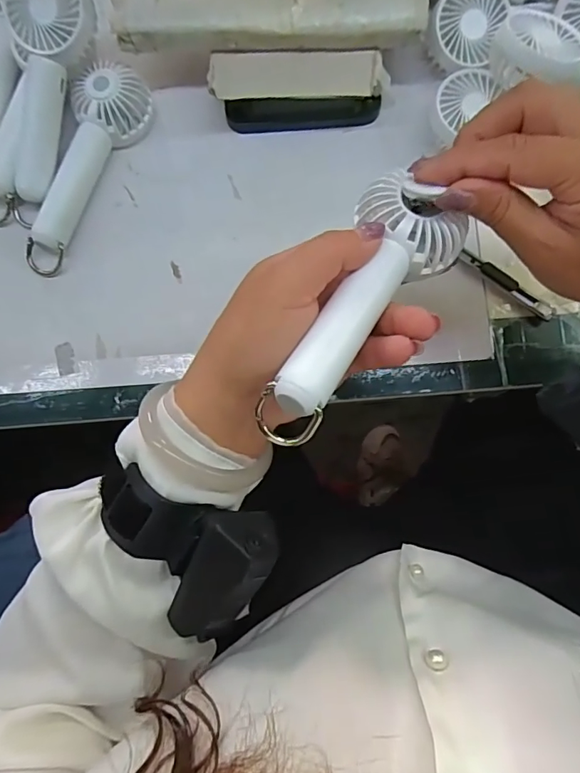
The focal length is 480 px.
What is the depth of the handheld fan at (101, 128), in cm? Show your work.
Opposite edges: (116, 63), (55, 275)
Real size: about 16.3 cm
Size in pixels = sqrt((116 - 55)^2 + (275 - 63)^2) = 221 px
Depth = focal length * real size / size in pixels = 480 * 16.3 / 221 = 35.4 cm
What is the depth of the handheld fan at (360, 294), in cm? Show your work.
Opposite edges: (431, 185), (301, 445)
Real size: about 13.5 cm
Size in pixels = sqrt((431 - 301)^2 + (445 - 185)^2) = 291 px
Depth = focal length * real size / size in pixels = 480 * 13.5 / 291 = 22.3 cm
